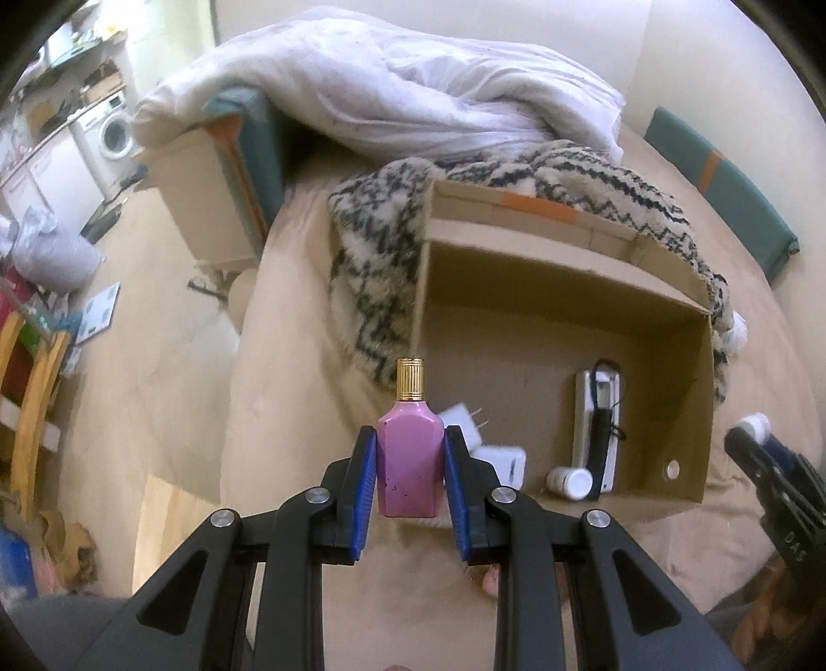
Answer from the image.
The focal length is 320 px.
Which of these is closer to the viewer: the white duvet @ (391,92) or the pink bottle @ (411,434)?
The pink bottle
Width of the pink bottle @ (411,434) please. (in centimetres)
2.3 centimetres
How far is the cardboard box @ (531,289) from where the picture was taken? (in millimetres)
249 millimetres
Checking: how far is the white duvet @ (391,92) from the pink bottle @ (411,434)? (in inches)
19.0 inches
